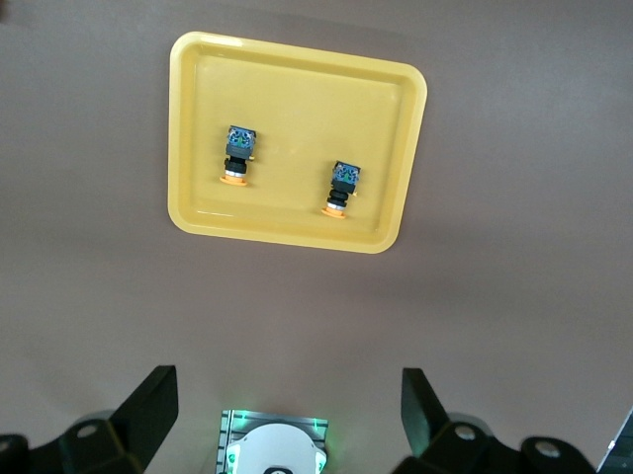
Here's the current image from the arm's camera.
How far is the yellow tray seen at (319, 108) from the tool's pointing line, up or down, in the wrist camera image, in mm? No need to be exact. Answer: up 196mm
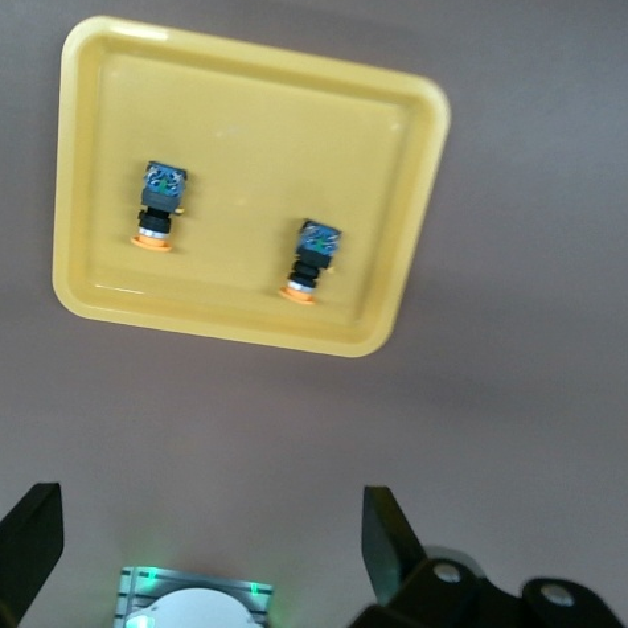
How far is the yellow tray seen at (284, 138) from the tool's pointing line, up or down, in the wrist camera image, in mm? No need to be exact. Answer: up 183mm
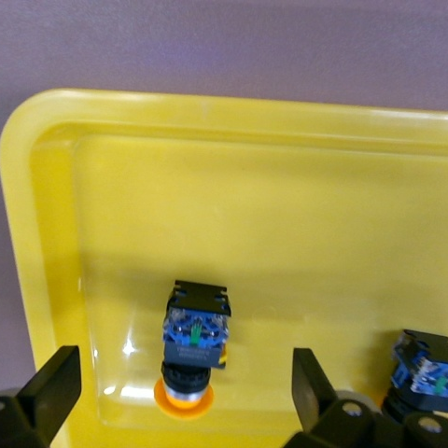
How far is the yellow tray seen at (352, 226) from the tool's pointing line, up or down, in the wrist camera image, in mm? No need to be exact. Answer: up 54mm
